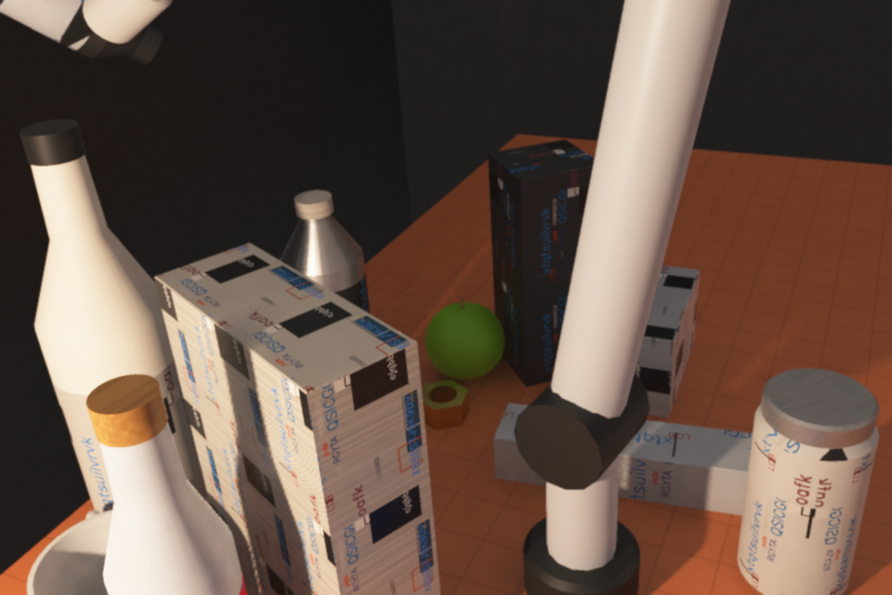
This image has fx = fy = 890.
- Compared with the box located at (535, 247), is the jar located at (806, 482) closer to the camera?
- yes
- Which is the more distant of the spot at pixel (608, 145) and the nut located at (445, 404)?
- the nut located at (445, 404)
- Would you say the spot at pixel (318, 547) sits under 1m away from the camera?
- yes
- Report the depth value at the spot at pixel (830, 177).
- 1.137m
